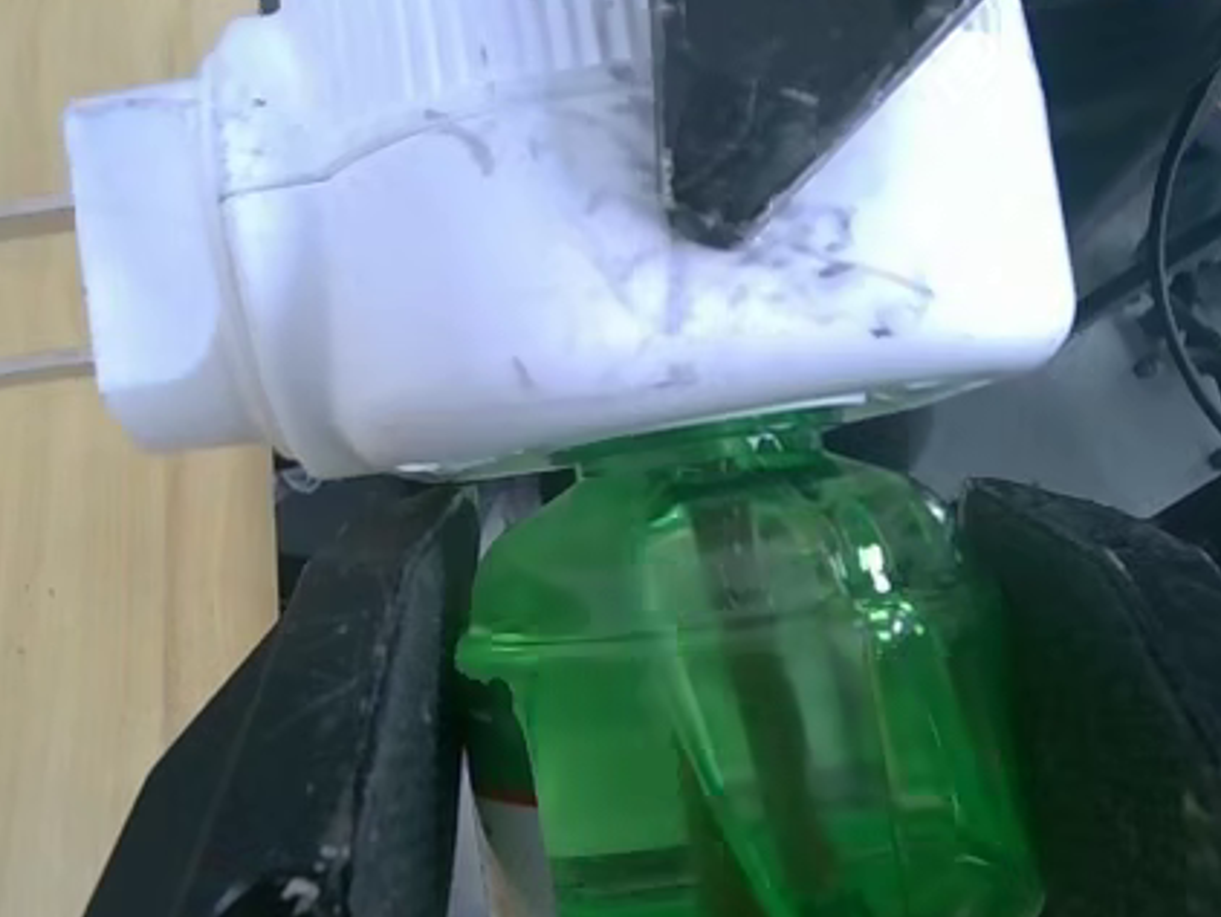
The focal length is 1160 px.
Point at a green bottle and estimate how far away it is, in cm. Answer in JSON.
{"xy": [730, 658], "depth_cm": 7.3}
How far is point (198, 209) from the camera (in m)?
0.083
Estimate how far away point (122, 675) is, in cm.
29.5
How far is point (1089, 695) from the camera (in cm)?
7.2
